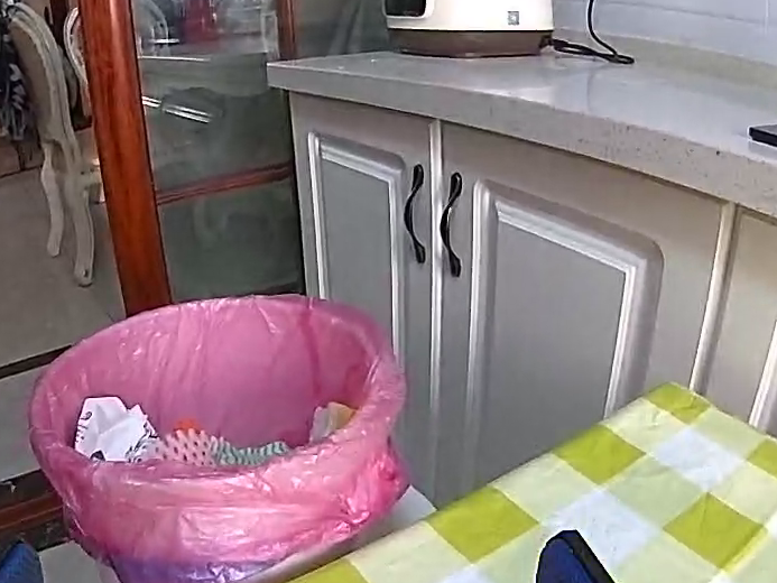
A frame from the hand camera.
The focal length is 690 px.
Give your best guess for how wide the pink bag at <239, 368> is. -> 22.1 centimeters
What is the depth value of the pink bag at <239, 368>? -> 57.1 centimeters
